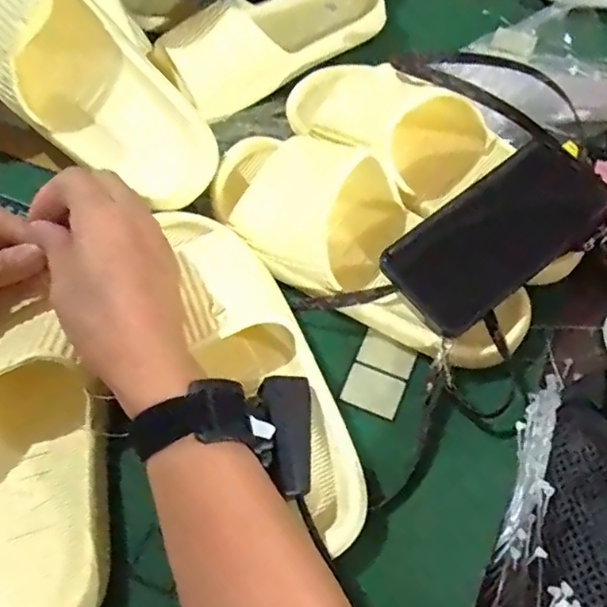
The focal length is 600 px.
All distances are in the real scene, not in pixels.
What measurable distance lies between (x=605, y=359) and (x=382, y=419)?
0.163 metres

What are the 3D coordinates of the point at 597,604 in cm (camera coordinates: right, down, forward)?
(13.3, 13.6, 26.6)

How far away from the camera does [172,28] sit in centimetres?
54.3

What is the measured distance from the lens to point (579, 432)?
318 millimetres

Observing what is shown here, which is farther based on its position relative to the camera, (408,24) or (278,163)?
(408,24)

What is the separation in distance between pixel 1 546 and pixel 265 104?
39.7cm

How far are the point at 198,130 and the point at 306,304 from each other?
14.2 cm

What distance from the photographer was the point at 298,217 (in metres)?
0.424

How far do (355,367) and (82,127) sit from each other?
276 millimetres

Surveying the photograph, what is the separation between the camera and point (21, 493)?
0.364 meters

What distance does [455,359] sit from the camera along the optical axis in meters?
0.395

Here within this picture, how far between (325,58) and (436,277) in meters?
0.251

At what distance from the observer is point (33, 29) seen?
45.8 centimetres

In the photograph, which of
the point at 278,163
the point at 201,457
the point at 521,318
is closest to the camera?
the point at 201,457

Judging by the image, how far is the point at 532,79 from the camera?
49.7 centimetres

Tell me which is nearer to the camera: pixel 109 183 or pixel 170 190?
pixel 109 183

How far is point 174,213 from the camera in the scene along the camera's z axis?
1.444ft

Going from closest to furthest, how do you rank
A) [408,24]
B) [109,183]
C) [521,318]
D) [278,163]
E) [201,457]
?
[201,457] → [109,183] → [521,318] → [278,163] → [408,24]

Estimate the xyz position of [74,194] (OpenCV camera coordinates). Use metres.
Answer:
(-0.128, -0.061, 0.337)

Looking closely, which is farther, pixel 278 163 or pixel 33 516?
pixel 278 163

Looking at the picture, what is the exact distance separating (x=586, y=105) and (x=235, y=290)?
0.317 m

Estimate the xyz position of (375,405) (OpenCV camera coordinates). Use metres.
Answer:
(0.050, 0.070, 0.408)

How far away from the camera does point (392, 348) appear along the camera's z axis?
423 millimetres
